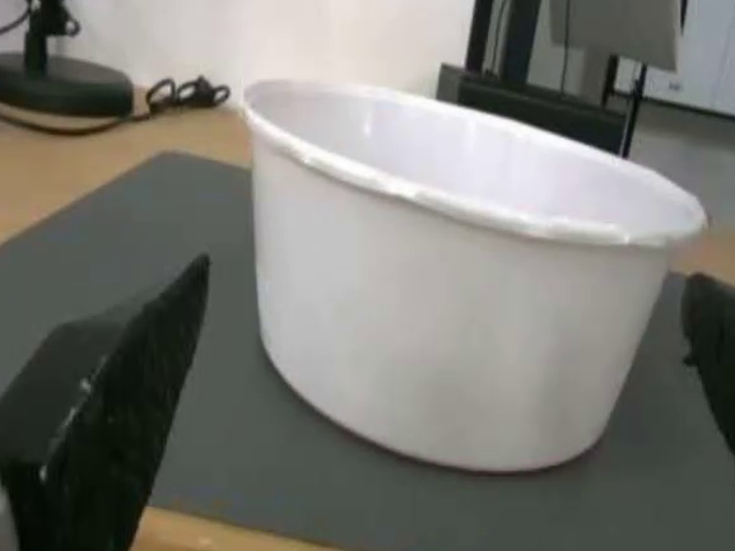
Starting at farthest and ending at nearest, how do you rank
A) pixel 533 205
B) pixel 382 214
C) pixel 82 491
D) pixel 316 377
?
pixel 533 205, pixel 316 377, pixel 382 214, pixel 82 491

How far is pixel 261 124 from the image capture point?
9.92 inches

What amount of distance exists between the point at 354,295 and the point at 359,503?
0.061 meters

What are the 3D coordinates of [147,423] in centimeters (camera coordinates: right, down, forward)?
(-3.7, 1.9, 10.5)

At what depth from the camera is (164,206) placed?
0.471 metres

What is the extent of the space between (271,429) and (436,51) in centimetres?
62.3

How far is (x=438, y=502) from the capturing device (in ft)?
0.821

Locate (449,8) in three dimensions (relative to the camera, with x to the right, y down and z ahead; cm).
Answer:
(10.7, -26.0, 80.3)

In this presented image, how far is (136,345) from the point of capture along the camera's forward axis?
0.101 metres

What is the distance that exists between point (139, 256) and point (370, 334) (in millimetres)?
203

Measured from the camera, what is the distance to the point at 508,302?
236 mm

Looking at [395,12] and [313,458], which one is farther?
[395,12]

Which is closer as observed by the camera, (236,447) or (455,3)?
(236,447)

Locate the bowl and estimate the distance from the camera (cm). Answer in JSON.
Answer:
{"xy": [460, 269], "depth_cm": 23.0}

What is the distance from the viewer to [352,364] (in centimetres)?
26.0

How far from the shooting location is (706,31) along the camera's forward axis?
2.734 metres

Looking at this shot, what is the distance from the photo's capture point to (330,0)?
81.0cm

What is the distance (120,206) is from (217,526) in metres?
0.281
